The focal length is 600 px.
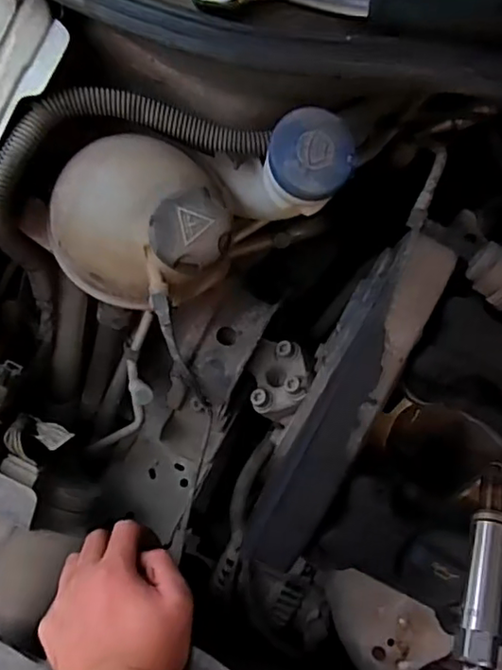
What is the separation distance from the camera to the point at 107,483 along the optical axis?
0.662 m

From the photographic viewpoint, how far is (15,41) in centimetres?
43.9

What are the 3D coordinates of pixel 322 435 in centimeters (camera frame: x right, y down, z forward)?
(5.3, 7.3, 42.7)

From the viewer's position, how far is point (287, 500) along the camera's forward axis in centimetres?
42.7

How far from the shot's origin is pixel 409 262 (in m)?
0.422

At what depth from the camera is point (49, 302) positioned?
22.39 inches

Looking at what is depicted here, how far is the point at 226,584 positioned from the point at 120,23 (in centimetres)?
52.5

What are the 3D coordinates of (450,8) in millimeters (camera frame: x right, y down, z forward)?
(113, -181, 349)

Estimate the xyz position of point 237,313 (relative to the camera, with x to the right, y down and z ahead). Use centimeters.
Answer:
(-1.1, -1.8, 54.9)

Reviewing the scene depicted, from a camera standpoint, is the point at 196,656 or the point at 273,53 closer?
the point at 273,53

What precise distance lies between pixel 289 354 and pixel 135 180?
0.204m

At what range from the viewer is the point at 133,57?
0.451 metres

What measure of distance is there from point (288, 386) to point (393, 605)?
0.230 metres

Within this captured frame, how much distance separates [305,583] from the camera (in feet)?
2.059

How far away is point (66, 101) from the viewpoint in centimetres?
45.0

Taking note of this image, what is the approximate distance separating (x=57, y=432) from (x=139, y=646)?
20.6cm

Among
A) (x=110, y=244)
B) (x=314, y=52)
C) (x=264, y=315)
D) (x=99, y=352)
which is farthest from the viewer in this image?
(x=99, y=352)

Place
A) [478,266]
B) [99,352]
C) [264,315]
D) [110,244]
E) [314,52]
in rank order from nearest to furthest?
[314,52], [478,266], [110,244], [264,315], [99,352]

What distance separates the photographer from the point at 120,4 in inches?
15.22

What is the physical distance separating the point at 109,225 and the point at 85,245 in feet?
0.085

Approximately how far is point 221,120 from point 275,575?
0.455 meters

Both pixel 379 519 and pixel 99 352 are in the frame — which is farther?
pixel 99 352
